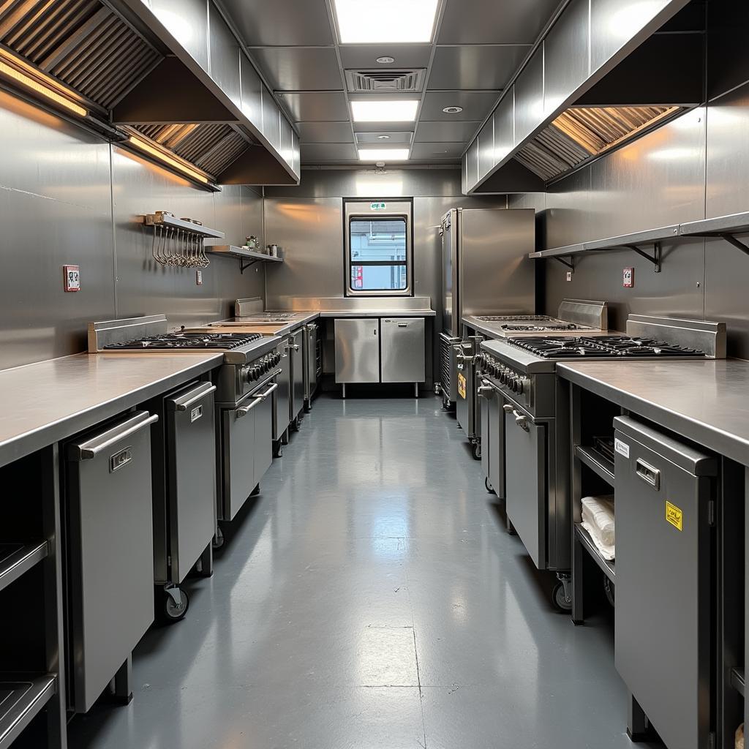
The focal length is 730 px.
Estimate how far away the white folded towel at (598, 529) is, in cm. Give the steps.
Endpoints: (606, 496), (606, 560)
Real size ≈ 19.7 cm
Size in the image = 560 - 496 = 64 px
Depth = focal length · real size / size in the image = 730 · 19.7 / 64 = 224.7 cm
